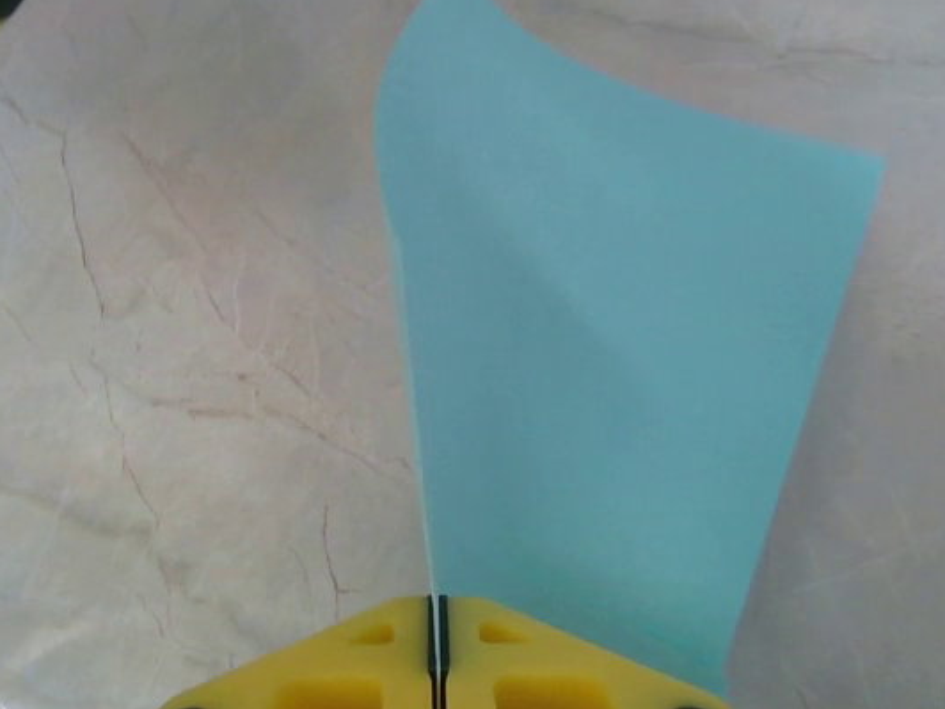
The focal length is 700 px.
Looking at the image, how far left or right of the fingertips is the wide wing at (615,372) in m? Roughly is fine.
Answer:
right by 0.04 meters
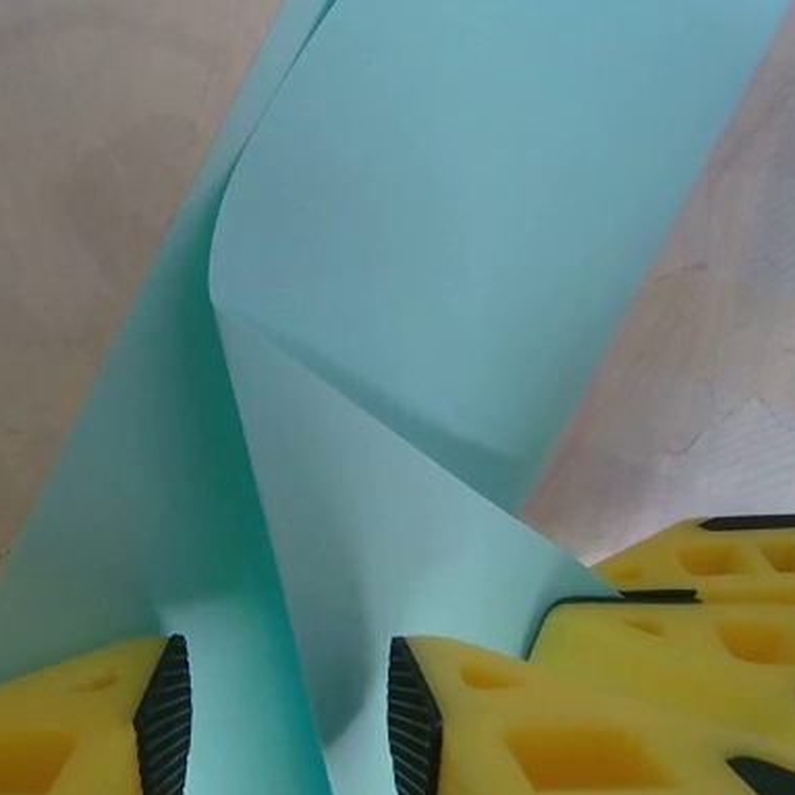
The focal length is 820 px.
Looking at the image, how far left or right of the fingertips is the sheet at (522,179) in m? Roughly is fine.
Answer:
right by 0.03 meters
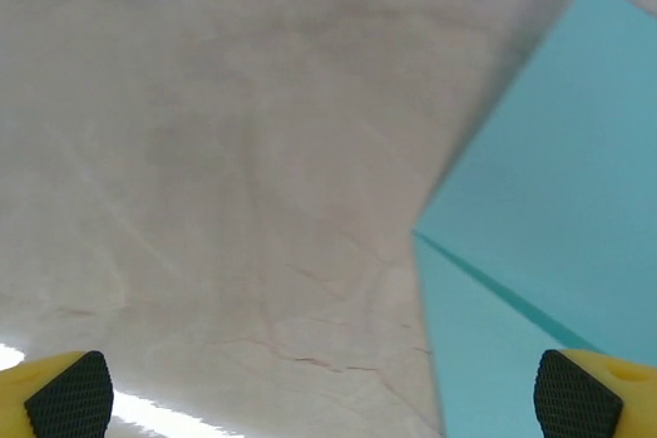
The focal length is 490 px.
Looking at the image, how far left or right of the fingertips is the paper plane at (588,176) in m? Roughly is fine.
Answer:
right by 0.10 meters
